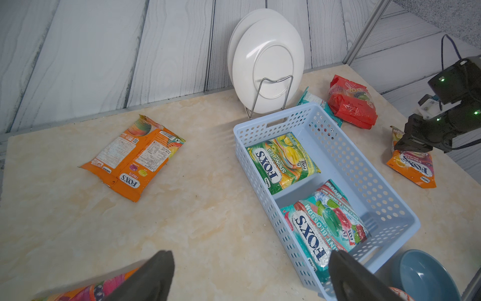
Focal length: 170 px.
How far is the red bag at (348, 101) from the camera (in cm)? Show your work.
Actual size ≈ 14.6 cm
Opposite edges: (329, 93), (375, 112)
Size in the image = √((375 − 329)² + (112 − 93)²) = 50 px
Distance = focal length × actual size / size in the image = 170 × 14.6 / 50 = 49.6 cm
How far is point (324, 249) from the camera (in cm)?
30.2
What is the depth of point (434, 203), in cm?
45.3
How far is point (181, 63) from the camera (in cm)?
43.6
